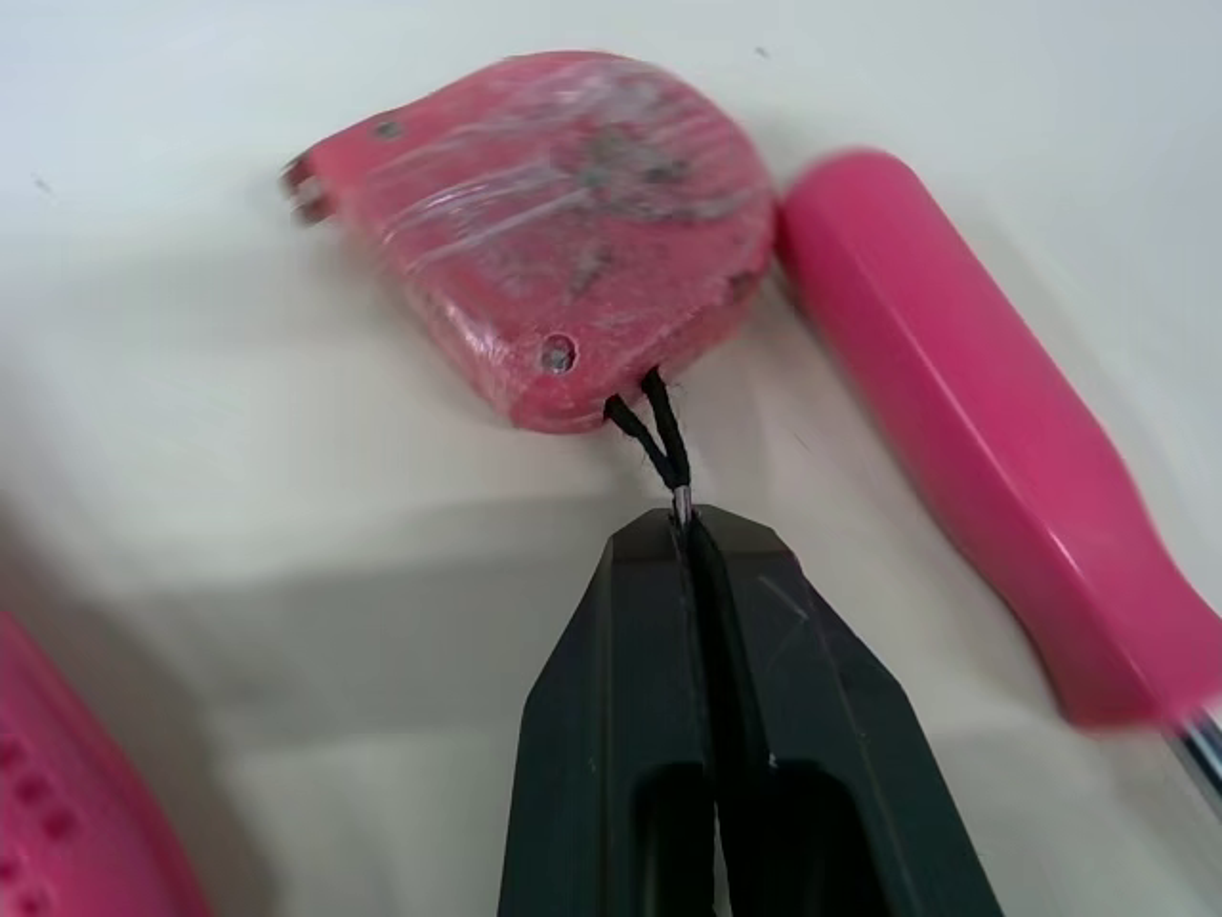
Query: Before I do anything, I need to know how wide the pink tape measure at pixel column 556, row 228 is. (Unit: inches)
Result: 2.2
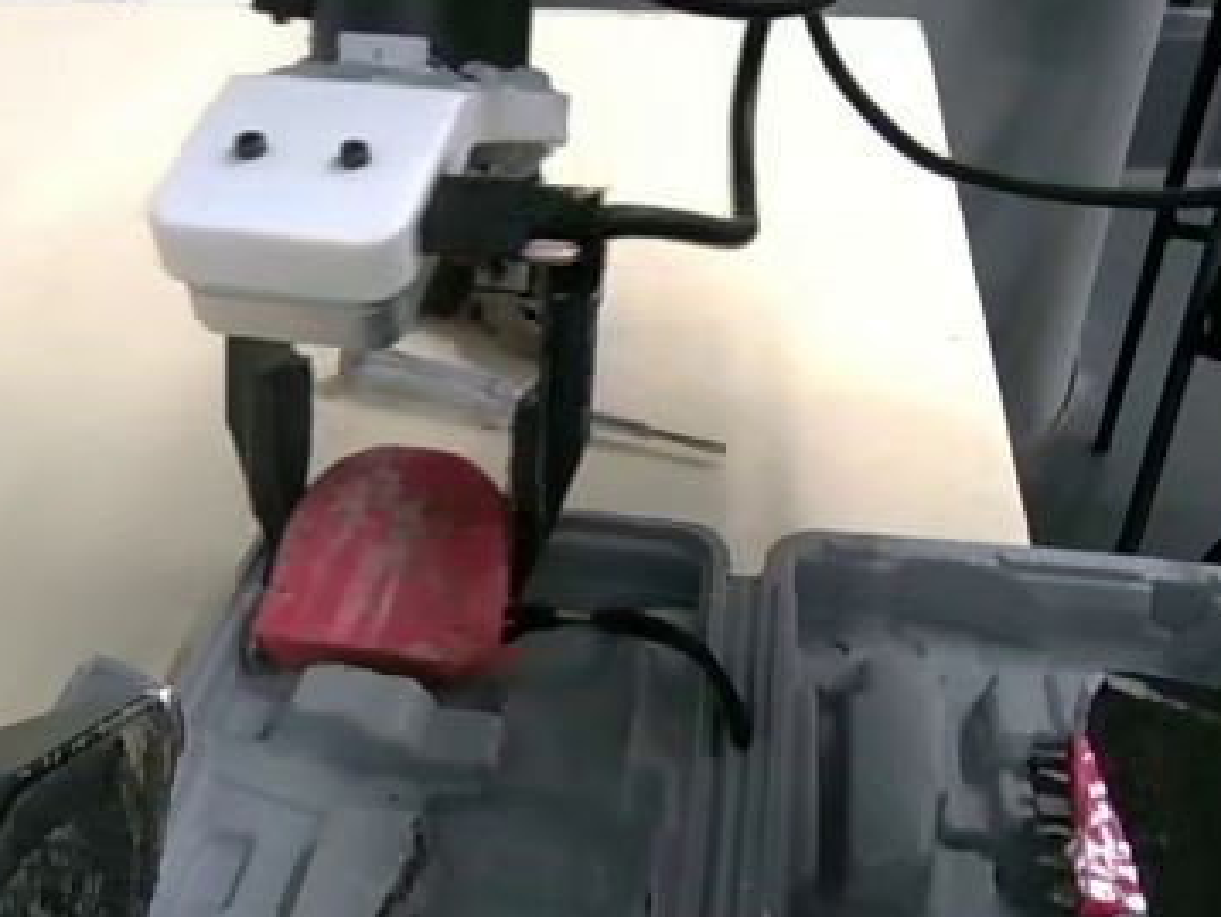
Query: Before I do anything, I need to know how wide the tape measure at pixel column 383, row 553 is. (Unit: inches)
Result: 2.2
